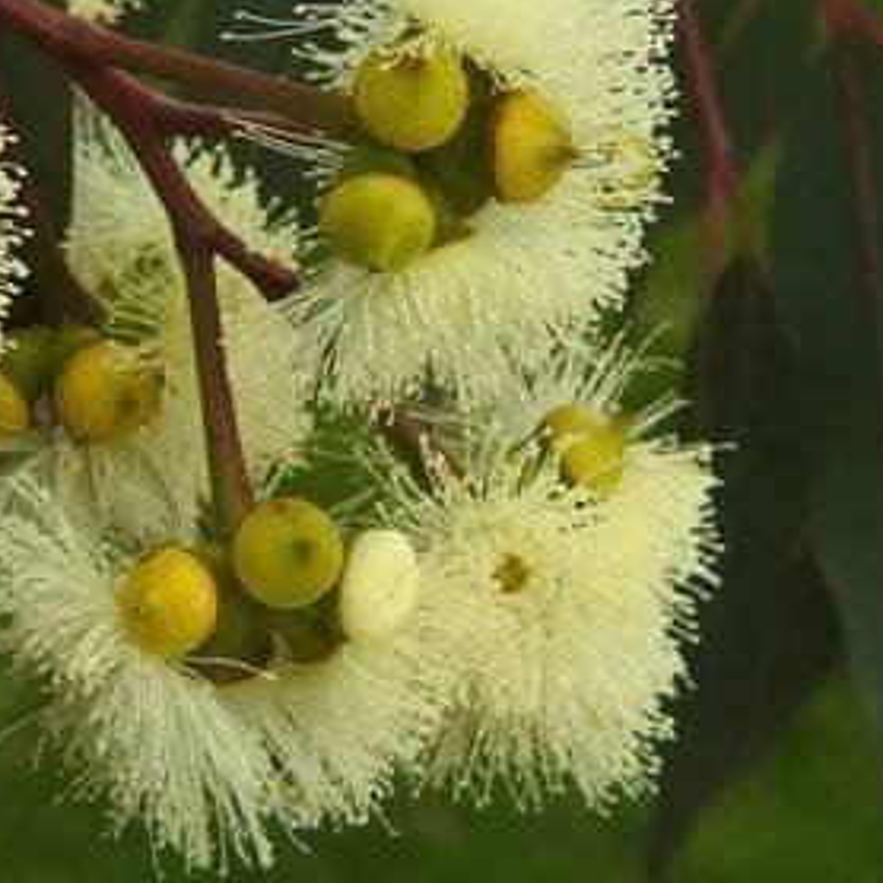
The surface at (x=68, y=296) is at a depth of 299 mm.
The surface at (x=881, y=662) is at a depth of 395 mm.
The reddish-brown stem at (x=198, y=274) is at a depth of 283 mm.
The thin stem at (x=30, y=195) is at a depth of 300 mm.
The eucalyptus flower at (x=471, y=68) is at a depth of 282 mm.
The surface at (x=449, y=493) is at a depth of 297 mm.
